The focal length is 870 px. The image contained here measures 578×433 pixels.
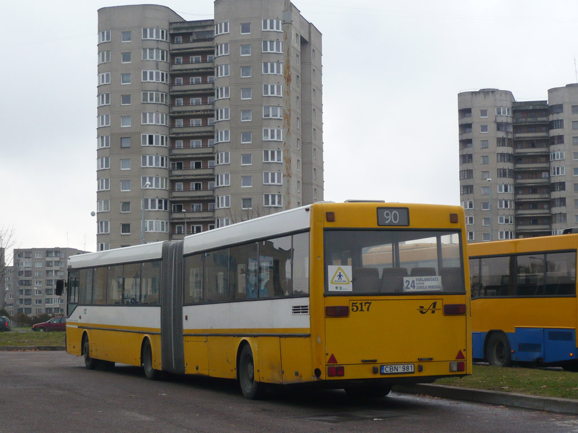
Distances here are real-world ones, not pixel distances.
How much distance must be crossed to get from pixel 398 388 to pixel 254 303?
338cm

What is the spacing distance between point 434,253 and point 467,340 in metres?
1.38

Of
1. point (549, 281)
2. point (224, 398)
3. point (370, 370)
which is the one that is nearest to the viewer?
point (370, 370)

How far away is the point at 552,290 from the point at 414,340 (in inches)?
274

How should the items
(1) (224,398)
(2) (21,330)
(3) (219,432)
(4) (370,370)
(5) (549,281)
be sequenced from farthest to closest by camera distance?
(2) (21,330) → (5) (549,281) → (1) (224,398) → (4) (370,370) → (3) (219,432)

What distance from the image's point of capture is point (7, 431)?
35.2ft

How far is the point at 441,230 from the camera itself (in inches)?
516

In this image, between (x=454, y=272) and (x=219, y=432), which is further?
(x=454, y=272)

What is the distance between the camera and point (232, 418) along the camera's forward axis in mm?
11820

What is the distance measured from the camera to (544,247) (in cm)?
1883

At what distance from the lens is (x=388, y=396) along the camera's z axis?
14984 mm

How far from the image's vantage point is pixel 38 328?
225ft

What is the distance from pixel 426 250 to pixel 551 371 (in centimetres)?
593

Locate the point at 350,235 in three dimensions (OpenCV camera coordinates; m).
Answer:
(0.89, 0.27, 12.56)

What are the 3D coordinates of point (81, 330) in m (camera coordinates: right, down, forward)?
(-5.79, 3.17, 24.27)

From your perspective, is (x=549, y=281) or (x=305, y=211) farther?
(x=549, y=281)

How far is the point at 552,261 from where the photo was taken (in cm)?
1856

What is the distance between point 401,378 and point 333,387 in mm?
998

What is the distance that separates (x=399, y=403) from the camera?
13648 mm

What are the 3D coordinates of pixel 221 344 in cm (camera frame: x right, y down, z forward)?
(-122, 233, 1575)

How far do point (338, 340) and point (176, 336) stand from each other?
6.64 m

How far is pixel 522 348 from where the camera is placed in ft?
63.2

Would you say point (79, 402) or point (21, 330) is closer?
point (79, 402)
